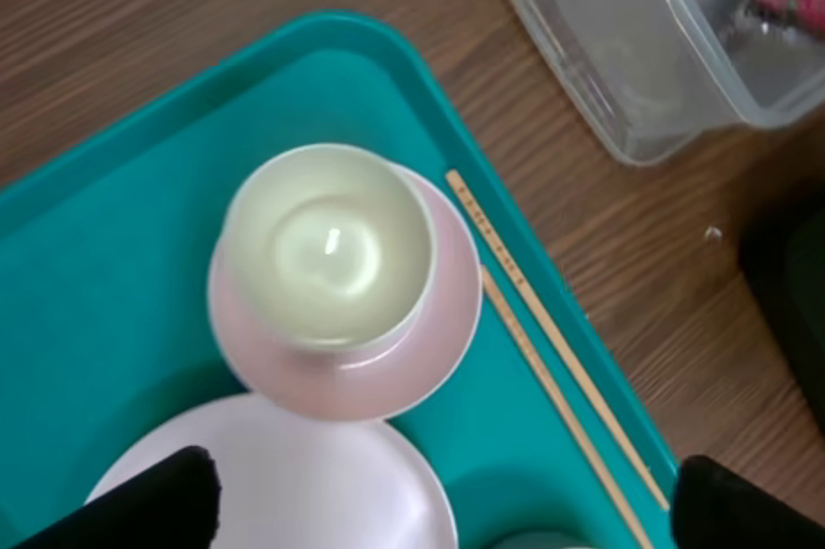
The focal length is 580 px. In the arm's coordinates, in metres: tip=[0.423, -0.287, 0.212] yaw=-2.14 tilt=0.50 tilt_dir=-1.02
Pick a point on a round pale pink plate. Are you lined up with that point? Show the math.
Round pale pink plate: at (358, 386)
Where the gripper would land: (366, 358)
Gap right in the picture ≈ 0.002 m
Gap up in the picture ≈ -0.021 m
Picture right, in the arm's axes = (cos(yaw), sin(yaw)) = (cos(-2.14), sin(-2.14)) = (-0.539, -0.842)
Picture up, in the arm's axes = (-sin(yaw), cos(yaw)) = (0.842, -0.539)
Move = gap right × picture right + gap up × picture up = 0.002 × (-0.539, -0.842) + (-0.021) × (0.842, -0.539) = (-0.019, 0.010) m
Goal = tip + move = (0.423, -0.287) + (-0.019, 0.010) = (0.404, -0.277) m
Distance to move = √((-0.019)² + 0.010²) = 0.021 m
Lined up (within 0.02 m)? 0.021 ≥ 0.02, so no
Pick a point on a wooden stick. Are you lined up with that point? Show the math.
Wooden stick: at (456, 182)
Where the gripper would land: (366, 358)
Gap right in the picture ≈ 0.055 m
Gap up in the picture ≈ 0.079 m
Picture right, in the arm's axes = (cos(yaw), sin(yaw)) = (cos(-2.14), sin(-2.14)) = (-0.539, -0.842)
Picture up, in the arm's axes = (-sin(yaw), cos(yaw)) = (0.842, -0.539)
Move = gap right × picture right + gap up × picture up = 0.055 × (-0.539, -0.842) + 0.079 × (0.842, -0.539) = (0.037, -0.089) m
Goal = tip + move = (0.423, -0.287) + (0.037, -0.089) = (0.460, -0.376) m
Distance to move = √(0.037² + (-0.089)²) = 0.096 m
Lined up (within 0.02 m)? 0.096 ≥ 0.02, so no
